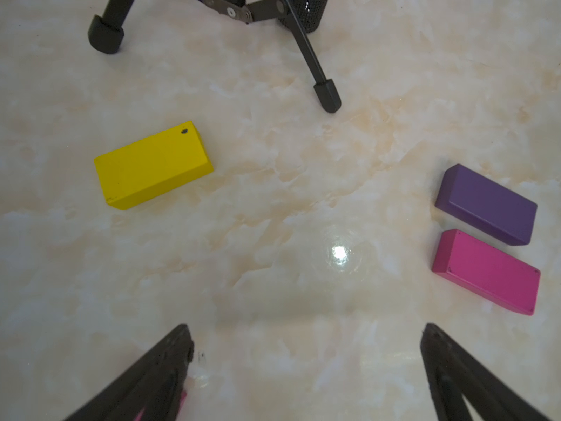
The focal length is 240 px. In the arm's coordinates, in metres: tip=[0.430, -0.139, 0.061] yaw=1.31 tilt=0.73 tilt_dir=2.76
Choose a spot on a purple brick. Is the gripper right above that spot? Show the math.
Purple brick: at (473, 198)
Spot straight below the gripper: (299, 315)
Offset right in the image ≈ 0.111 m
Offset up in the image ≈ 0.067 m
Image right, in the arm's axes = (cos(yaw), sin(yaw)) = (cos(1.31), sin(1.31)) = (0.258, 0.966)
Image up, in the arm's axes = (-sin(yaw), cos(yaw)) = (-0.966, 0.258)
Move = offset right · image right + offset up · image up = 0.111 · (0.258, 0.966) + 0.067 · (-0.966, 0.258) = (-0.036, 0.125) m
Goal = tip + move = (0.430, -0.139) + (-0.036, 0.125) = (0.394, -0.014) m
Distance to move = √((-0.036)² + 0.125²) = 0.130 m
Lined up (within 0.02 m)? 0.130 ≥ 0.02, so no
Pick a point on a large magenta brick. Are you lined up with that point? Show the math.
Large magenta brick: at (471, 264)
Spot straight below the gripper: (299, 315)
Offset right in the image ≈ 0.105 m
Offset up in the image ≈ 0.028 m
Image right, in the arm's axes = (cos(yaw), sin(yaw)) = (cos(1.31), sin(1.31)) = (0.258, 0.966)
Image up, in the arm's axes = (-sin(yaw), cos(yaw)) = (-0.966, 0.258)
Move = offset right · image right + offset up · image up = 0.105 · (0.258, 0.966) + 0.028 · (-0.966, 0.258) = (0.000, 0.109) m
Goal = tip + move = (0.430, -0.139) + (0.000, 0.109) = (0.430, -0.030) m
Distance to move = √(0.000² + 0.109²) = 0.109 m
Lined up (within 0.02 m)? 0.109 ≥ 0.02, so no
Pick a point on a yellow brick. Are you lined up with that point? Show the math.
Yellow brick: at (160, 162)
Spot straight below the gripper: (299, 315)
Offset right in the image ≈ -0.084 m
Offset up in the image ≈ 0.083 m
Image right, in the arm's axes = (cos(yaw), sin(yaw)) = (cos(1.31), sin(1.31)) = (0.258, 0.966)
Image up, in the arm's axes = (-sin(yaw), cos(yaw)) = (-0.966, 0.258)
Move = offset right · image right + offset up · image up = -0.084 · (0.258, 0.966) + 0.083 · (-0.966, 0.258) = (-0.102, -0.060) m
Goal = tip + move = (0.430, -0.139) + (-0.102, -0.060) = (0.328, -0.199) m
Distance to move = √((-0.102)² + (-0.060)²) = 0.118 m
Lined up (within 0.02 m)? 0.118 ≥ 0.02, so no
